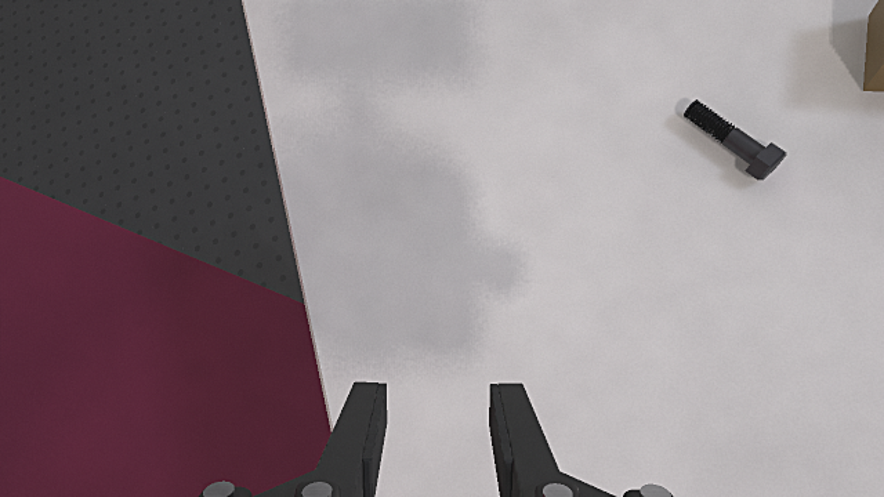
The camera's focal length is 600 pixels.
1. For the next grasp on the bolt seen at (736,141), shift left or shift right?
right
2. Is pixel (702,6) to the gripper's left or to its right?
right
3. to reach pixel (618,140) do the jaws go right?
yes
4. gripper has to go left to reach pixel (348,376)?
yes
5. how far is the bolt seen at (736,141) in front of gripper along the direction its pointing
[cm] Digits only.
9
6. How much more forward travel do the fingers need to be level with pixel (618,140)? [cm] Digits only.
12
